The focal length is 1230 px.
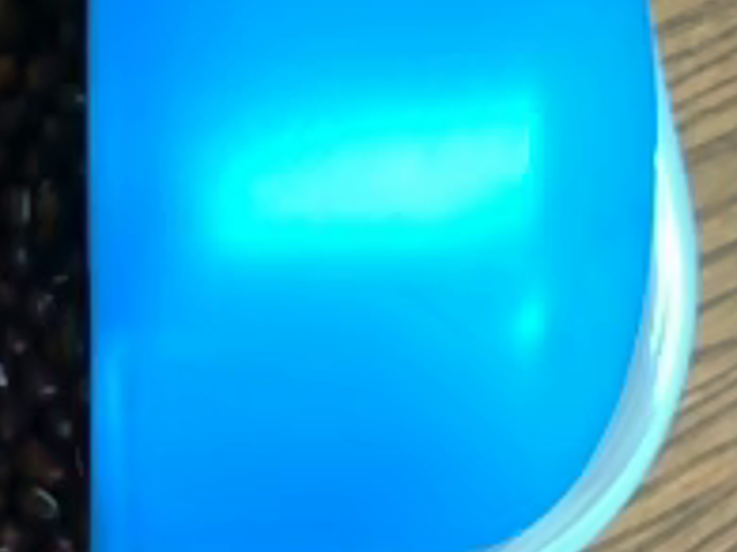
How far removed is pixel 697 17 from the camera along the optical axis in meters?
0.283

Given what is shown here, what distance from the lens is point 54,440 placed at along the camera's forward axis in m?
0.162

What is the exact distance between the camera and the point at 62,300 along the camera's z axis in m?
0.162

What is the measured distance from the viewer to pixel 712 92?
28.7 cm

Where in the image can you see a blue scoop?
(357, 160)
